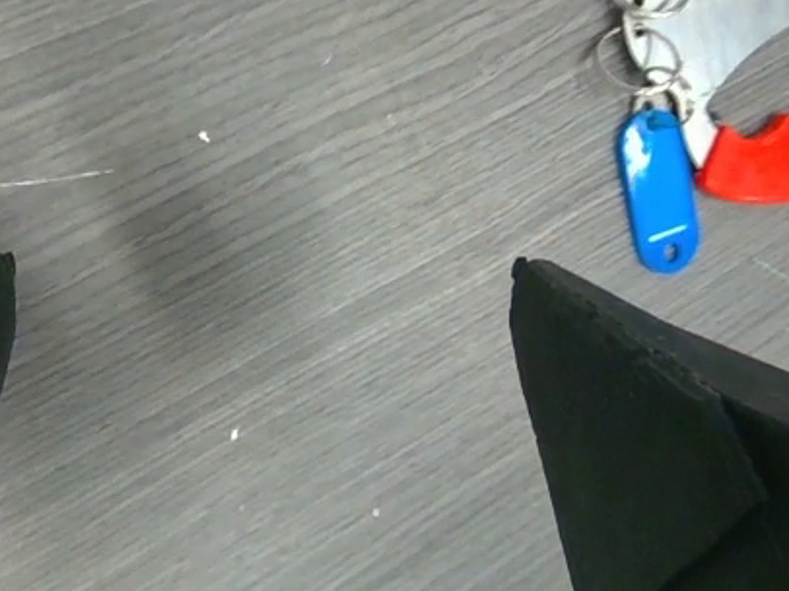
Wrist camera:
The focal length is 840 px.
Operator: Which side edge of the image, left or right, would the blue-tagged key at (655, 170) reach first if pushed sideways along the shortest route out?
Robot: Right.
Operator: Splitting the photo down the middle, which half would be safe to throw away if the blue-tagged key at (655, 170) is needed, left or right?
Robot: Left.
